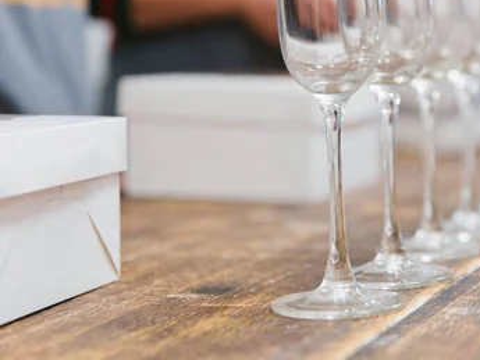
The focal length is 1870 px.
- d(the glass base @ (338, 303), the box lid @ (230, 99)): 0.50 metres
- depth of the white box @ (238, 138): 1.42 metres
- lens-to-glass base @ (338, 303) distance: 0.95 metres
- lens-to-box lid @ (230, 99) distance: 1.42 metres
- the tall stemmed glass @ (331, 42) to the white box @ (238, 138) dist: 0.51 metres
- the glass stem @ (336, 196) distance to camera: 0.96 metres
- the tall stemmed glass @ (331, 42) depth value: 0.92 metres
